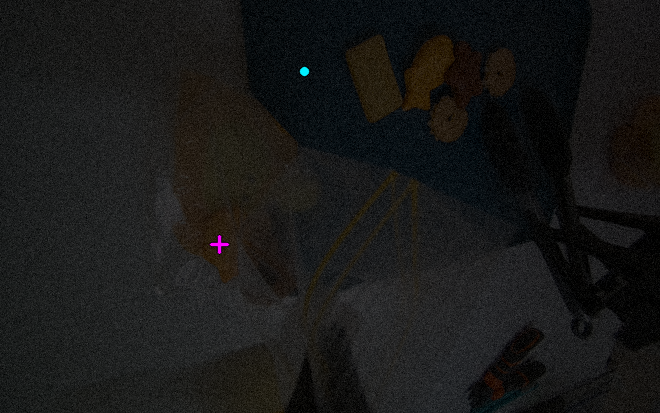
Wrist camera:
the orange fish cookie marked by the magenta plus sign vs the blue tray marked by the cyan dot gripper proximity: The orange fish cookie.
